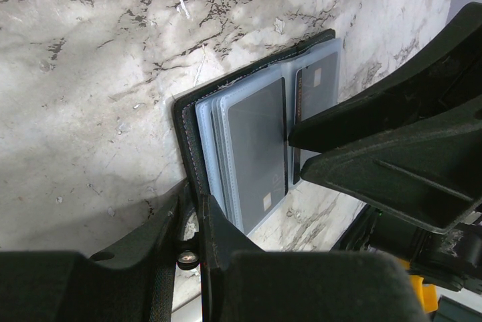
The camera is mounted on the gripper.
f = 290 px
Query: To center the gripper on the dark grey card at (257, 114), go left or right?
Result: Pretty sure it's right.
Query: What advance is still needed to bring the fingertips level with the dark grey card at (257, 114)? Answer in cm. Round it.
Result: The dark grey card at (257, 114): 4 centimeters.
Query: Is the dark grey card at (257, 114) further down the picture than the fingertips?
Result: No.
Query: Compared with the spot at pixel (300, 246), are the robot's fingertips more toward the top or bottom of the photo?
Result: The robot's fingertips are closer to the top edge than the spot at pixel (300, 246).
